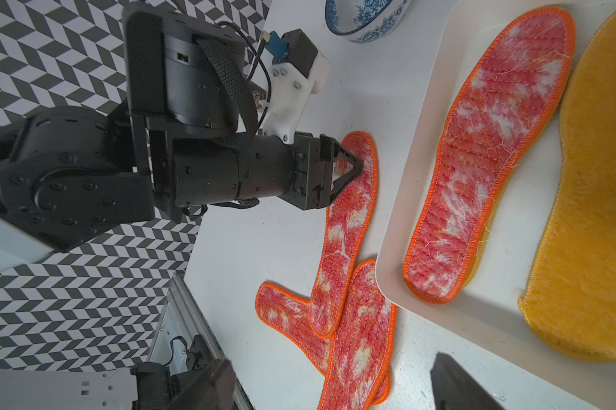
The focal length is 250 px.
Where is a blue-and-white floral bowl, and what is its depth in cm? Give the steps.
Position in the image: (364, 9)
Opposite edges: (325, 14), (403, 14)
Apparent span = 403 − 325 = 78 px
Actual span ≈ 10.1 cm
Depth = focal length × actual span / apparent span = 250 × 10.1 / 78 = 32.4 cm
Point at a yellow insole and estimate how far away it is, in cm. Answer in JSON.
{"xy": [588, 299], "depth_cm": 16.9}
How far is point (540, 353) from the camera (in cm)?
18.0
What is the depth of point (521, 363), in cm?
17.2
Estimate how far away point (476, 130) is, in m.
0.221
